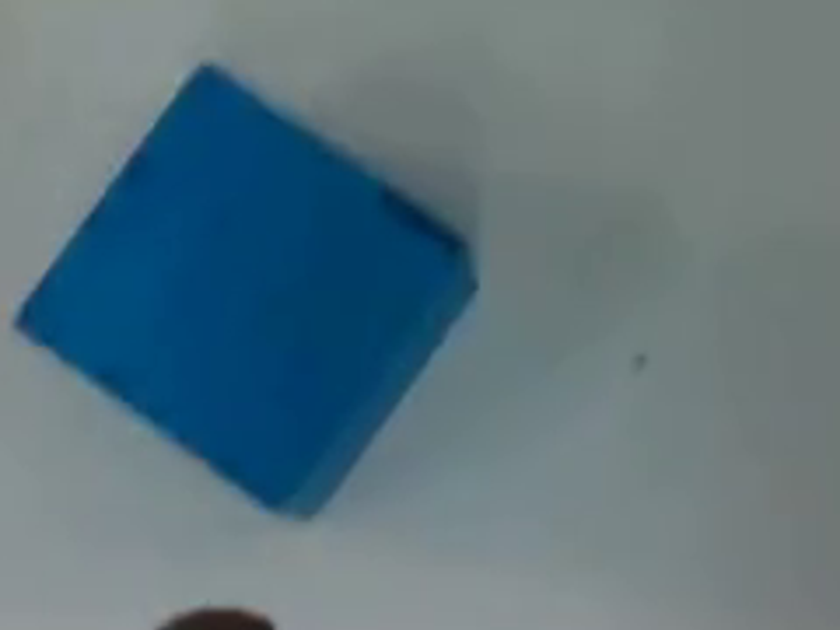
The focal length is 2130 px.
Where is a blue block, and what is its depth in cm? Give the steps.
Pixel: (250, 288)
Opposite edges: (159, 425), (349, 160)
Span in pixels = √((349 - 159)² + (425 - 160)²) = 326 px
Real span ≈ 4.9 cm
Distance from the camera = focal length × real span / span in pixels = 2130 × 4.9 / 326 = 32.0 cm
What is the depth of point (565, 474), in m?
0.352
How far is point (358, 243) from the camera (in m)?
0.319
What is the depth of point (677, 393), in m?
0.352
